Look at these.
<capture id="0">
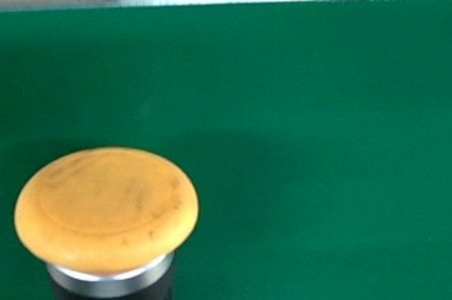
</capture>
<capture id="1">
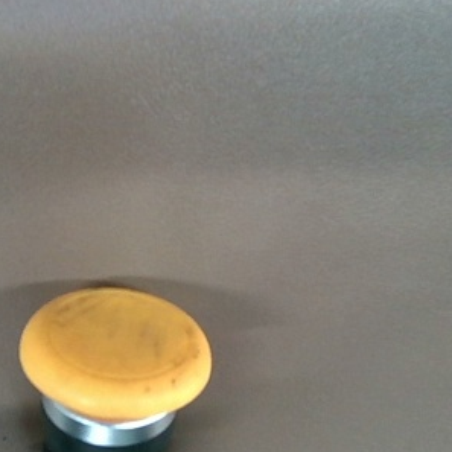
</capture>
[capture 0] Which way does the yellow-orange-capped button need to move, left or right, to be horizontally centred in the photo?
right
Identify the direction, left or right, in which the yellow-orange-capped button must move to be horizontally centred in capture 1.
right
